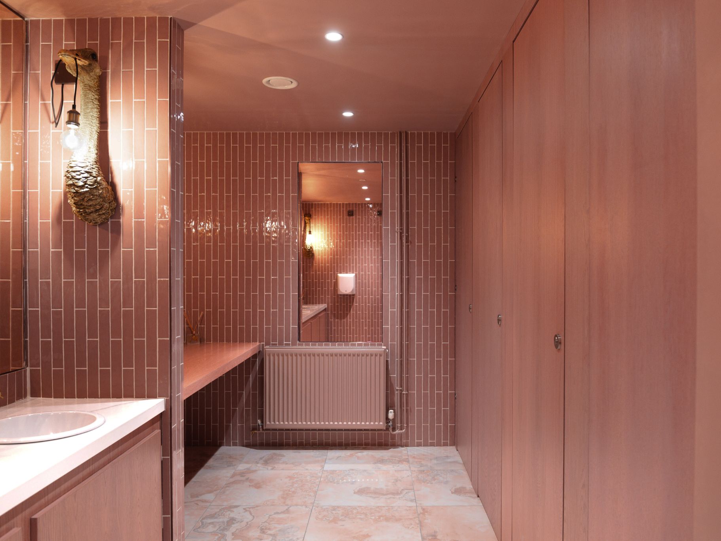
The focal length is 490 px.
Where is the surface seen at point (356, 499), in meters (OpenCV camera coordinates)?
(-0.02, 1.37, 2.91)

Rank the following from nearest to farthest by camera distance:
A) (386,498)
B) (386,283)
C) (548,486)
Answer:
(548,486), (386,498), (386,283)

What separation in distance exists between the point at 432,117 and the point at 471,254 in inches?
40.6

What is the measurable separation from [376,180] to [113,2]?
7.22 feet

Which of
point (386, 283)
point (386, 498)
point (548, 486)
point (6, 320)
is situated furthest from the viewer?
point (386, 283)

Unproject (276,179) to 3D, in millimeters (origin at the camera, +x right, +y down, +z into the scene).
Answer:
(-654, -706, 3818)

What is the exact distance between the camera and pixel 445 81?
271 centimetres

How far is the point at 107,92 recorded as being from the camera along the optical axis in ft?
6.79

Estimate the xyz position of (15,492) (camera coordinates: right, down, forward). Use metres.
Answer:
(-0.83, 0.54, 1.20)

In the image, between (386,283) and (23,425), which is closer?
(23,425)

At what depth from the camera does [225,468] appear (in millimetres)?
3425

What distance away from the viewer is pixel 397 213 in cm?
380

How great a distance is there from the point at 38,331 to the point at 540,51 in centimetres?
229

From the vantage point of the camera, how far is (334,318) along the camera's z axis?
12.5 feet

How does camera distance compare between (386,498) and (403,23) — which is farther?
(386,498)

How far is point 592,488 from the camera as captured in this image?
129 cm

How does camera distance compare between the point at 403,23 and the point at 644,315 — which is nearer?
the point at 644,315

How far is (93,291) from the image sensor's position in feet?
6.82

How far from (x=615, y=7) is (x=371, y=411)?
317 cm

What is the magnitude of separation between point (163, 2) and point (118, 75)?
360 mm

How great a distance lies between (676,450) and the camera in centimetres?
90

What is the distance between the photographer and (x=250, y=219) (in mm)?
3828

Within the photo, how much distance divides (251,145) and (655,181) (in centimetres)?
328
